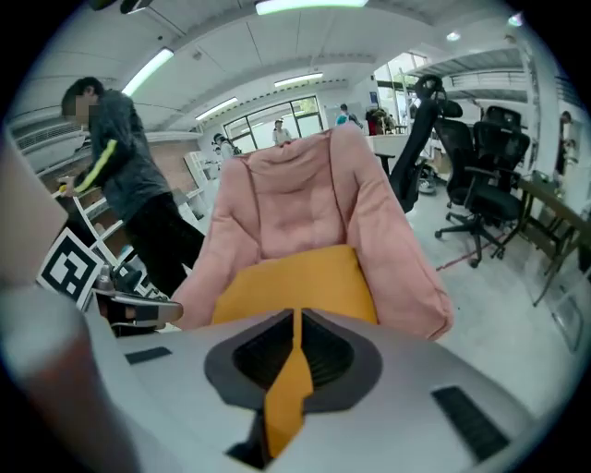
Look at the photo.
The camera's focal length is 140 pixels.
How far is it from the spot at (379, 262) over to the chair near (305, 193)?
~401 mm
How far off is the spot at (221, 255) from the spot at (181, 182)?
~4310 mm
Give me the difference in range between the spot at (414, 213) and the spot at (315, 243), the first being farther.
~688 mm
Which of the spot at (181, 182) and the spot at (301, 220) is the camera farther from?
The spot at (181, 182)
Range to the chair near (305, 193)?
~553 mm
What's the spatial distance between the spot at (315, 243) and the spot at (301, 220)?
~109 mm
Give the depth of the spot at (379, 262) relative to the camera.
~252 mm
